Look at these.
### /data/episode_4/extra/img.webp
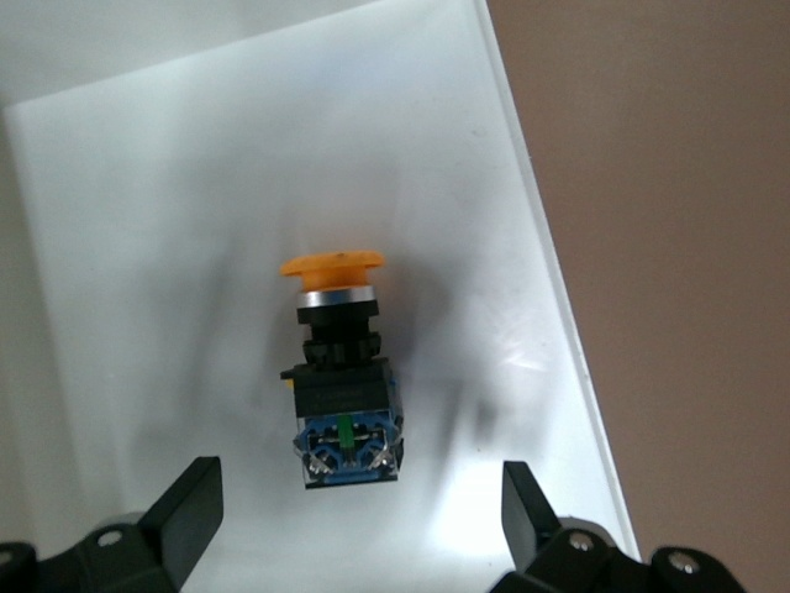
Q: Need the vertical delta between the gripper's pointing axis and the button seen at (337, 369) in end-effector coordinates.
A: Up: 3.5 cm
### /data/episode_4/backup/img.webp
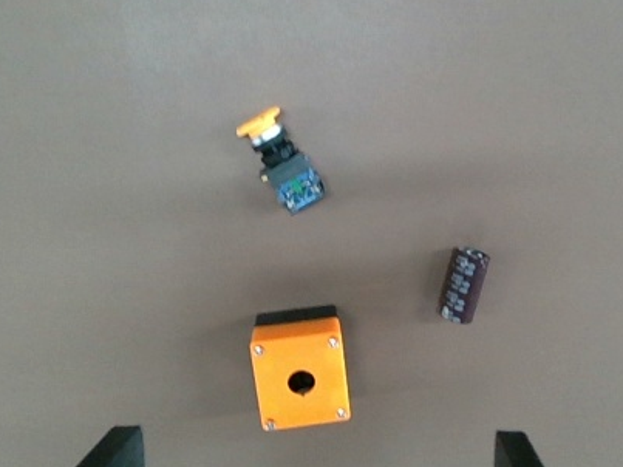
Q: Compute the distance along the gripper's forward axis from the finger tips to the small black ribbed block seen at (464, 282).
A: 34.7 cm
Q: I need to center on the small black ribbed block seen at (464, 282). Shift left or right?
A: Right
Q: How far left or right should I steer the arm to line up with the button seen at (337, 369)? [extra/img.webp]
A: Left: 1.0 cm
